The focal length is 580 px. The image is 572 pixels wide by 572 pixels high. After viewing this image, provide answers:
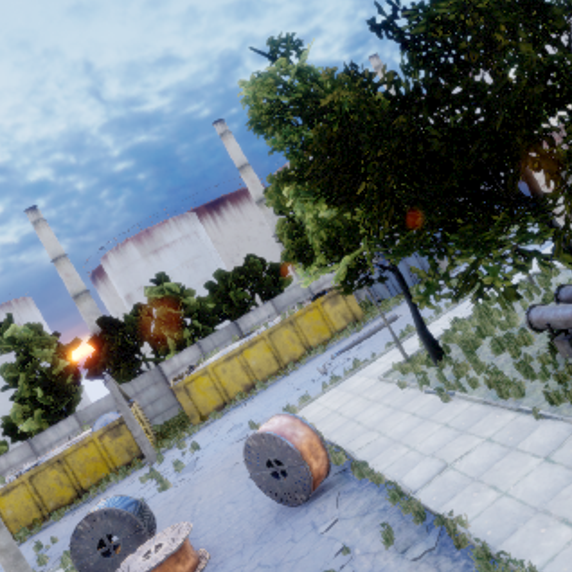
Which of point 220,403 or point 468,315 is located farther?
point 220,403

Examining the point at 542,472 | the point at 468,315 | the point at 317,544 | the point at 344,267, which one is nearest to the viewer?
the point at 542,472

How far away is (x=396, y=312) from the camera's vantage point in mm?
32161

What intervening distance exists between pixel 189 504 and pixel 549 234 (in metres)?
17.1

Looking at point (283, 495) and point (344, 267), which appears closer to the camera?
point (283, 495)

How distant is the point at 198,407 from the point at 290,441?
19904 mm

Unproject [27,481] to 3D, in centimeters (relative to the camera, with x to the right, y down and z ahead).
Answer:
(-1284, 975, 3132)

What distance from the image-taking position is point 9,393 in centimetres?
6596

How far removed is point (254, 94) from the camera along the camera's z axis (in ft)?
57.7

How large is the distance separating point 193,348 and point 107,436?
31.6 feet

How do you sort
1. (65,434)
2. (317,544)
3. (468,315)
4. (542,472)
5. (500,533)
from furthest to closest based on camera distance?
(65,434), (468,315), (317,544), (542,472), (500,533)

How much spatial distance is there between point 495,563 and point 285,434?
655 cm

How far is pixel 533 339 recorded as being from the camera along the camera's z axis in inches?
620

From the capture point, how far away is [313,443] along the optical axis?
14.3 meters

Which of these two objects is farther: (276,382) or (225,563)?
(276,382)

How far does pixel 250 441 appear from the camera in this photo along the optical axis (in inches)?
583

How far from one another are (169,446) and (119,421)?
3.33m

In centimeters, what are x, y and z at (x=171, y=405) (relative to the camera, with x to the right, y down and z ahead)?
(-738, 785, 3994)

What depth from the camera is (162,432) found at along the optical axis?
3489cm

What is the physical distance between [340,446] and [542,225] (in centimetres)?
1085

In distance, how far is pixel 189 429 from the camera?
31439 millimetres

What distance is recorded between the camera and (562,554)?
7796 mm

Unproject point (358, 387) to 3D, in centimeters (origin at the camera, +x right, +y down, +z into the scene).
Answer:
(283, 376, 2171)
